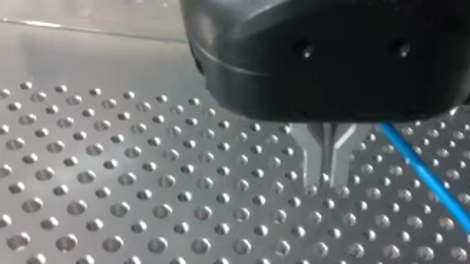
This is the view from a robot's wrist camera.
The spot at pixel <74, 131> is 0.0 cm above the work surface.
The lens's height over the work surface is 18.7 cm.
